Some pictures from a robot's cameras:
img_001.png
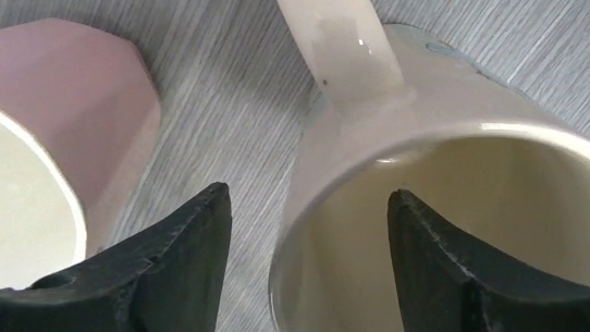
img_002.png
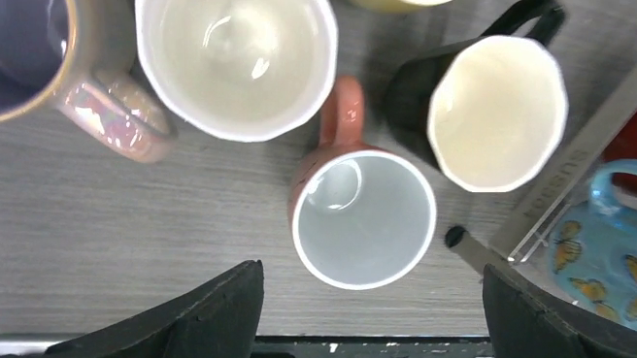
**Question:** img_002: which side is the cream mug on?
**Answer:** left

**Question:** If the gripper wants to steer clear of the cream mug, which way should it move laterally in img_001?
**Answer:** left

